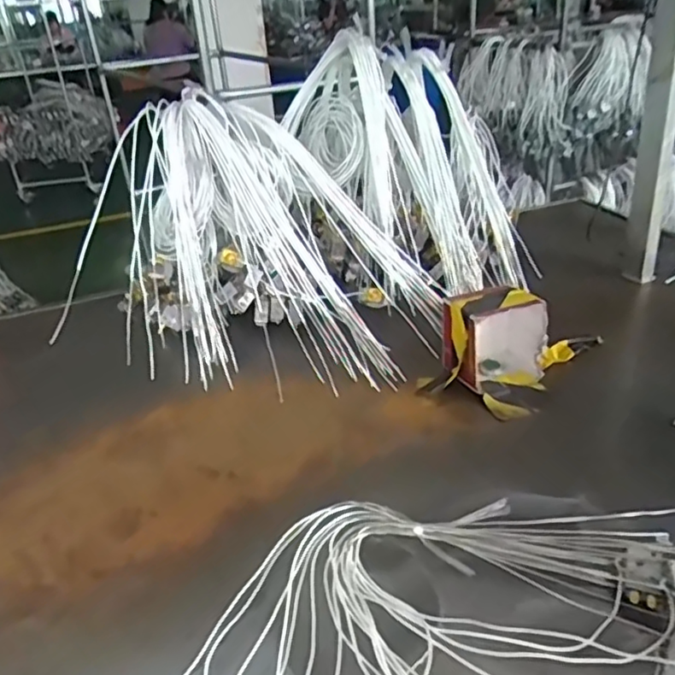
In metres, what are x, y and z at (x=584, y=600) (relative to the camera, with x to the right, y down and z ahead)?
(0.225, 0.239, 0.556)

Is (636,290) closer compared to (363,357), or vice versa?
(363,357)

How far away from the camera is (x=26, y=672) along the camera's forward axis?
0.54 metres

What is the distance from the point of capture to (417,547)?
615 millimetres

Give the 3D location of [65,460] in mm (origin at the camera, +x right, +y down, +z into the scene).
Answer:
(-337, 153, 756)

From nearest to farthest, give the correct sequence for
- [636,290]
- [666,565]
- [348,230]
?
1. [666,565]
2. [348,230]
3. [636,290]

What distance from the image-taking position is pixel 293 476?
70.5 centimetres

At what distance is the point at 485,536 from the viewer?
588 mm

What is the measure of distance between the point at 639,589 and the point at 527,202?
1728 millimetres

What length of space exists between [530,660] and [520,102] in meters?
1.92

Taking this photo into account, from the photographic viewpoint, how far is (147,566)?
0.62 meters

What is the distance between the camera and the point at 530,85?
6.581 feet

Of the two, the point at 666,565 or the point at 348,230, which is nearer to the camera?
the point at 666,565

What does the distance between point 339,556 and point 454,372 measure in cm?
34.3

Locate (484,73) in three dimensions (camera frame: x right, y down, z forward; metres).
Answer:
(0.526, -0.950, 2.196)

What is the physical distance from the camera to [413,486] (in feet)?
2.24

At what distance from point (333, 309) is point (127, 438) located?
32.6 cm

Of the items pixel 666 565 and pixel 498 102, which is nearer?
pixel 666 565

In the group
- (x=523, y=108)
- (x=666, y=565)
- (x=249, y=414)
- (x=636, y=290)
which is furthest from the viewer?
(x=523, y=108)

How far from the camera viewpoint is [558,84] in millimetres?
1876

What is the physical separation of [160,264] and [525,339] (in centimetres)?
61.9

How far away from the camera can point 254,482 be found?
2.327ft

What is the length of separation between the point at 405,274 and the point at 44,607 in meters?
0.64
